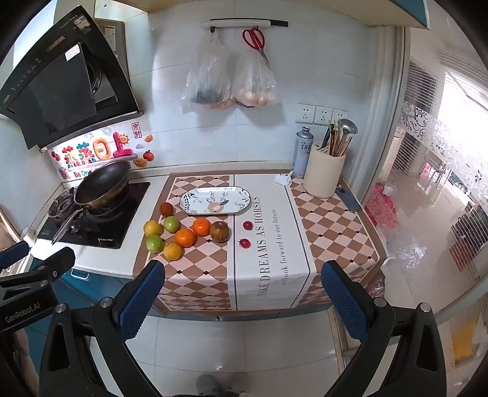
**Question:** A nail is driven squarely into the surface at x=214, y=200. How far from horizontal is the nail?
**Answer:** 90 deg

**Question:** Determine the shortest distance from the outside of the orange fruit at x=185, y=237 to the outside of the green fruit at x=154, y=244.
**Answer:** 4.5 cm

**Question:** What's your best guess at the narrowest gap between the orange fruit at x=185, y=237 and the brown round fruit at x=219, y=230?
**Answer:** 5.6 cm

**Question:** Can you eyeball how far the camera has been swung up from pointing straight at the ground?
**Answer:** 49 deg

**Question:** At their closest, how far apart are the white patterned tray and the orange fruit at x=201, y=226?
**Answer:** 7.8 cm

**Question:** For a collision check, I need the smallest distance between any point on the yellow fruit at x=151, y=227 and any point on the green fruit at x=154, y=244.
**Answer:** 2.4 cm

